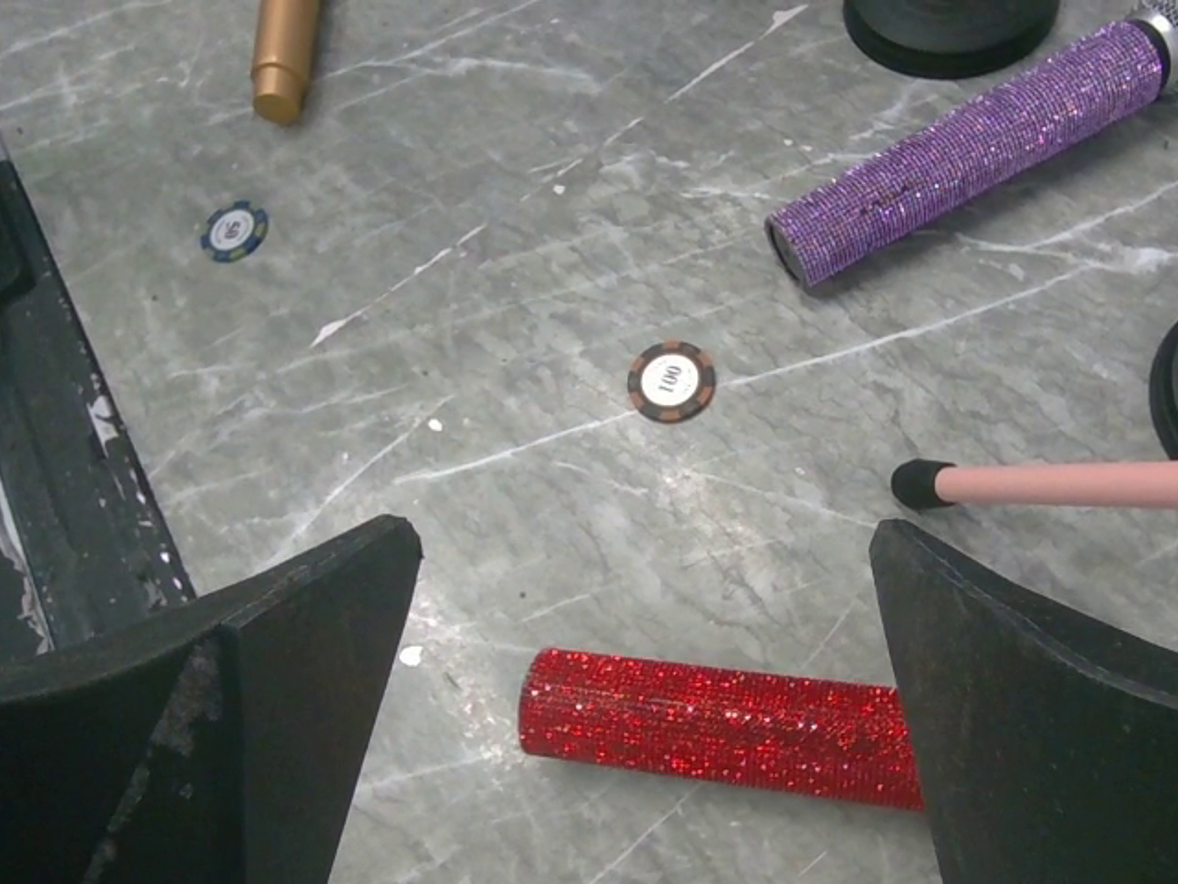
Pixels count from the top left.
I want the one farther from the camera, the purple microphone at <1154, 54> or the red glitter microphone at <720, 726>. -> purple microphone
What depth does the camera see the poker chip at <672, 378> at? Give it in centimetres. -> 36.4
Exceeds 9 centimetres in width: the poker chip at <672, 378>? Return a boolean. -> False
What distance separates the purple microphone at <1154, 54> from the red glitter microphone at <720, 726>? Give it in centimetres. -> 33.7
